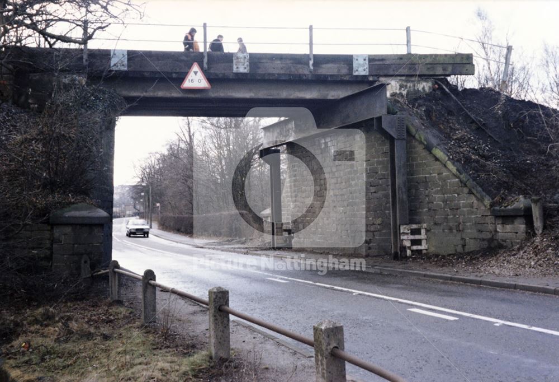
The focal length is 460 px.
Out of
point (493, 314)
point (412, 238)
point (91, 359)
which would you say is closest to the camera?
point (91, 359)

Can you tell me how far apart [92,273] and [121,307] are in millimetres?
2345

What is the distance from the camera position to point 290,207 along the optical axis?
70.7ft

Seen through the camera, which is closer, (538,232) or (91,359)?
(91,359)

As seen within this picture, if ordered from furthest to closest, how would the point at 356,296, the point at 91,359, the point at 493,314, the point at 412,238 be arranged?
the point at 412,238, the point at 356,296, the point at 493,314, the point at 91,359

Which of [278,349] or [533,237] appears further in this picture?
[533,237]

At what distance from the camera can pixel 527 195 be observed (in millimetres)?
12461

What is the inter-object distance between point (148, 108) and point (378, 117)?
826 cm

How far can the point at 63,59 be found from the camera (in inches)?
519

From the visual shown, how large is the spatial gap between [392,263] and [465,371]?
9400 millimetres

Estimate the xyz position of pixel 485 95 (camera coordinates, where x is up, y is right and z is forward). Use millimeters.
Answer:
(3611, 7805, 17578)

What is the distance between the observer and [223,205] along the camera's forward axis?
122 ft

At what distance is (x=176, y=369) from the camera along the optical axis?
471 centimetres

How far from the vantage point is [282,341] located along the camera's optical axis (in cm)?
600

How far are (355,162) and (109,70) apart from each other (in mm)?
8681

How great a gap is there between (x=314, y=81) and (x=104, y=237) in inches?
325

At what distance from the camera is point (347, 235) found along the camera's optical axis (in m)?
17.0

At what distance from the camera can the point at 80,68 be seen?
45.1 feet

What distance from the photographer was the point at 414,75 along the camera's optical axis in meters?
15.9

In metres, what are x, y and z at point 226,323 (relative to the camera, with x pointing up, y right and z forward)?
(-1.43, -0.58, 5.01)

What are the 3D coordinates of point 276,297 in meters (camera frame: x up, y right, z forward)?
(-2.21, -0.06, 9.69)

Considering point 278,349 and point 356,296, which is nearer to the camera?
point 278,349

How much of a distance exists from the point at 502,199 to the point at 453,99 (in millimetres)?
5826
